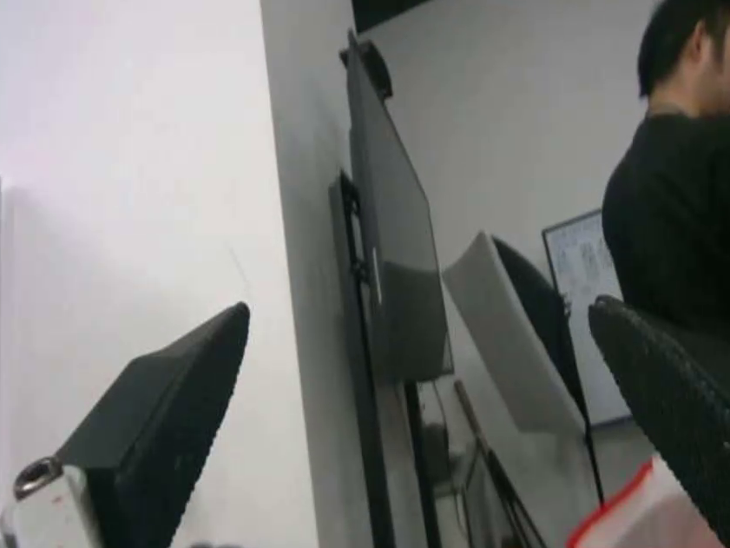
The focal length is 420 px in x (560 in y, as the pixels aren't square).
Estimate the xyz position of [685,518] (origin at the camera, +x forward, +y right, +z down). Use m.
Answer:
(0.362, 0.286, 0.163)

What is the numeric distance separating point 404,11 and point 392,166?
281.5cm

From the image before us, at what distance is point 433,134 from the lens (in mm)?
3302

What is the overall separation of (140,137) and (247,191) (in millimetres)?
344

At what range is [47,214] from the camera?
1.165 metres

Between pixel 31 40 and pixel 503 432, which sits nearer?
pixel 31 40

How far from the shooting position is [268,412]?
90.8 cm

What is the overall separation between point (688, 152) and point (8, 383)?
1.665 m

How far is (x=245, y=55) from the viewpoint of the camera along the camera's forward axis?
1037 mm

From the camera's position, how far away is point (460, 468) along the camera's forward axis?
2055 millimetres

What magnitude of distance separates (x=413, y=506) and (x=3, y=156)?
54.54 inches

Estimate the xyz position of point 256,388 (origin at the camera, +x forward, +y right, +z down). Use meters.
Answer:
(0.922, -0.229, 0.186)

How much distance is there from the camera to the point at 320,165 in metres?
1.191

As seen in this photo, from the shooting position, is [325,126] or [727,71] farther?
[325,126]

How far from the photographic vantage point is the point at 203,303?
986mm

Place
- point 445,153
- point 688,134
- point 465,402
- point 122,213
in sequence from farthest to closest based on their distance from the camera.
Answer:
point 445,153
point 465,402
point 122,213
point 688,134

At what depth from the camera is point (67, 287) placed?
1.113 metres
